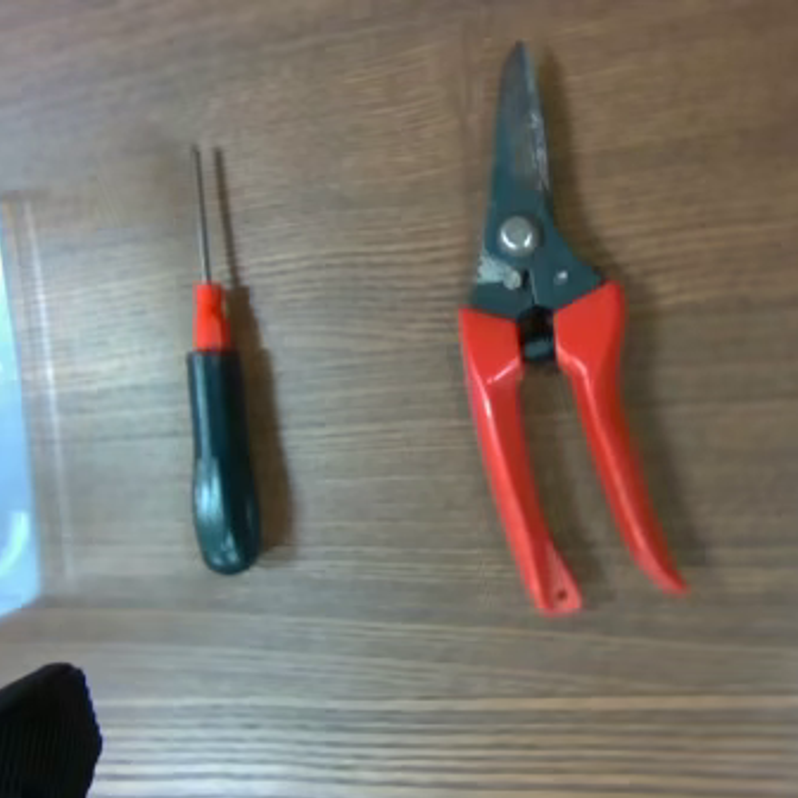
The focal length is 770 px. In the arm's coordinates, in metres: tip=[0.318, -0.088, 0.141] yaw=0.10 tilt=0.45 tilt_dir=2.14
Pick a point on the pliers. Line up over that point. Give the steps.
Pliers: at (542, 312)
Where the gripper would land: (575, 519)
Gap right in the image ≈ -0.010 m
Gap up in the image ≈ 0.064 m
Image right, in the arm's axes = (cos(yaw), sin(yaw)) = (cos(0.10), sin(0.10)) = (0.995, 0.100)
Image up, in the arm's axes = (-sin(yaw), cos(yaw)) = (-0.100, 0.995)
Move = gap right × image right + gap up × image up = -0.010 × (0.995, 0.100) + 0.064 × (-0.100, 0.995) = (-0.016, 0.063) m
New position = tip + move = (0.318, -0.088) + (-0.016, 0.063) = (0.302, -0.025) m
Length of the move = √((-0.016)² + 0.063²) = 0.065 m
Lined up before moving (within 0.02 m)? 0.065 ≥ 0.02, so no
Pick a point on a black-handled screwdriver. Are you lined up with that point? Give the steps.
Black-handled screwdriver: at (226, 509)
Where the gripper would land: (575, 519)
Gap right in the image ≈ -0.113 m
Gap up in the image ≈ 0.001 m
Image right, in the arm's axes = (cos(yaw), sin(yaw)) = (cos(0.10), sin(0.10)) = (0.995, 0.100)
Image up, in the arm's axes = (-sin(yaw), cos(yaw)) = (-0.100, 0.995)
Move = gap right × image right + gap up × image up = -0.113 × (0.995, 0.100) + 0.001 × (-0.100, 0.995) = (-0.113, -0.010) m
New position = tip + move = (0.318, -0.088) + (-0.113, -0.010) = (0.205, -0.098) m
Length of the move = √((-0.113)² + (-0.010)²) = 0.113 m
Lined up (within 0.02 m)? 0.113 ≥ 0.02, so no
